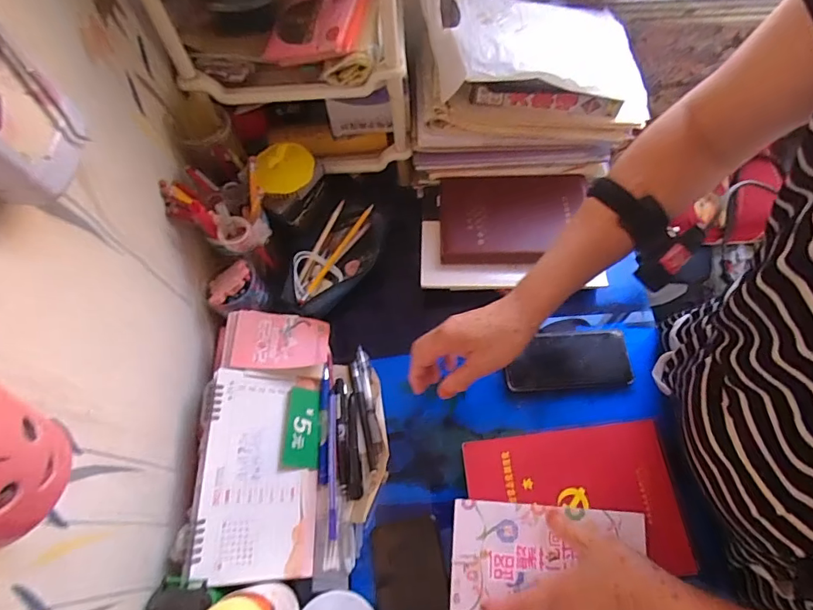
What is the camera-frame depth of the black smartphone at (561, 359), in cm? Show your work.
Opposite edges: (504, 372), (631, 365)
Actual size parallel to the image plane ≈ 16.6 cm
Size in the image = √((631 - 504)² + (372 - 365)²) = 127 px
Focal length ≈ 460 px
Depth = focal length × actual size / size in the image = 460 × 16.6 / 127 = 60.1 cm
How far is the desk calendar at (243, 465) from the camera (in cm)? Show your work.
Opposite edges: (261, 374), (242, 586)
Actual size parallel to the image plane ≈ 23.7 cm
Size in the image = √((261 - 242)² + (586 - 374)²) = 213 px
Depth = focal length × actual size / size in the image = 460 × 23.7 / 213 = 51.2 cm
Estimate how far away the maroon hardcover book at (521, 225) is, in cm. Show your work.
Opposite edges: (438, 198), (584, 195)
Actual size parallel to the image plane ≈ 20.8 cm
Size in the image = √((584 - 438)² + (198 - 195)²) = 146 px
Depth = focal length × actual size / size in the image = 460 × 20.8 / 146 = 65.5 cm
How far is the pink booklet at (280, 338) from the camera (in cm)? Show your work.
Opposite edges: (221, 338), (330, 349)
Actual size parallel to the image plane ≈ 13.4 cm
Size in the image = √((330 - 221)² + (349 - 338)²) = 110 px
Depth = focal length × actual size / size in the image = 460 × 13.4 / 110 = 56.0 cm
